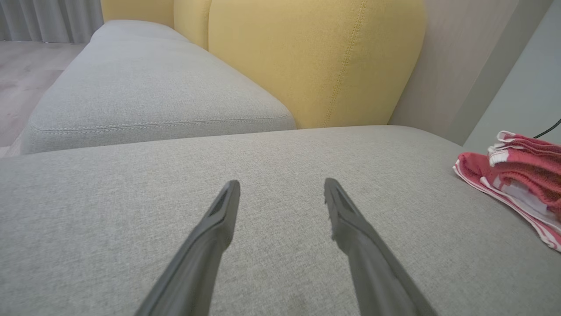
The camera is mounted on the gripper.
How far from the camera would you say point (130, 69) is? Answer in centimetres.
about 52.2 centimetres

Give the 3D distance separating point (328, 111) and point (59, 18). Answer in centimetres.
about 349.5 centimetres

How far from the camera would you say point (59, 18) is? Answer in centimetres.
about 223.9 centimetres

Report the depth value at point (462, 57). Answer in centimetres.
about 53.3 centimetres

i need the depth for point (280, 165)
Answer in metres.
about 0.252 metres

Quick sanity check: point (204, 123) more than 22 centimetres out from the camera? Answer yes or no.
yes

